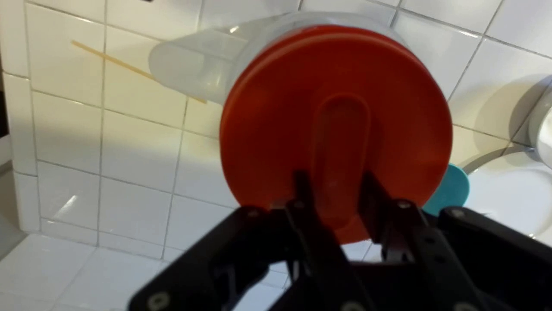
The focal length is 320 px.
> Who's farther from the camera here, the spot at pixel <22, 211> or the spot at pixel <528, 65>?
spot at pixel <22, 211>
> how much farther is the spot at pixel <193, 144> compared to the spot at pixel <416, 178>
(in mm) Leave out the unit.
286
> Distance of the spot at pixel <193, 144> relative to the spot at pixel <152, 90> in mm? Leave out the unit.
89
> How far is the spot at pixel <290, 171> from me, looking through this camera in mm? Leave out the unit.
162
> I wonder if the spot at pixel <152, 90> is further away from the camera than the spot at pixel <287, 143>.
yep
